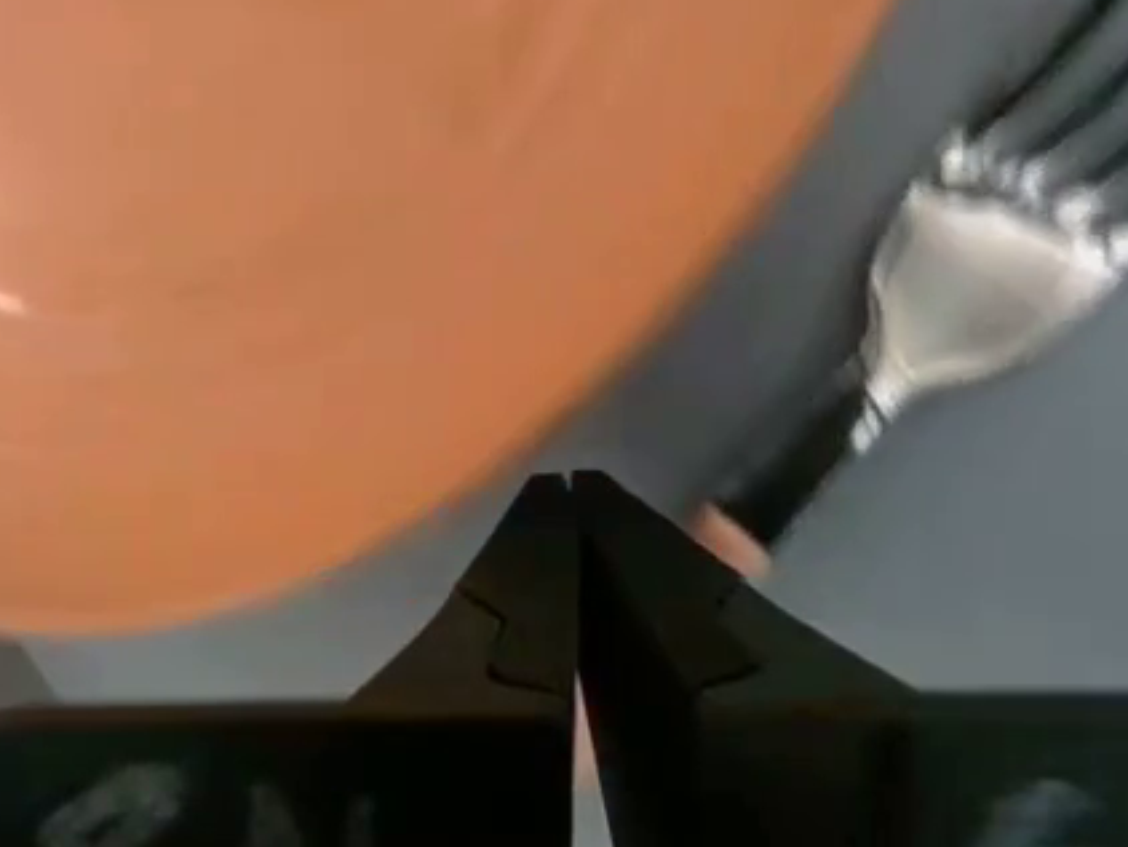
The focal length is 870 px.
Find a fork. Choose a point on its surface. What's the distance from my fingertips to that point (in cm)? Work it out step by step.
Where the fingertips would meet: at (574, 523), depth ≈ 10.9 cm
Fork: at (1054, 196), depth ≈ 9.5 cm
Ahead = object depth - fingertip depth = 9.5 - 10.9 = -1.4 cm
Right of the fingertips ≈ 5.2 cm
Down from the fingertips ≈ -3.8 cm
Total distance = √(ahead² + right² + down²) = √((-1.4)² + 5.2² + (-3.8)²) = 6.6 cm
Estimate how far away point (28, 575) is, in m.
0.135
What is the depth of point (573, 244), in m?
0.118
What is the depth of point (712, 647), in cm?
6.4
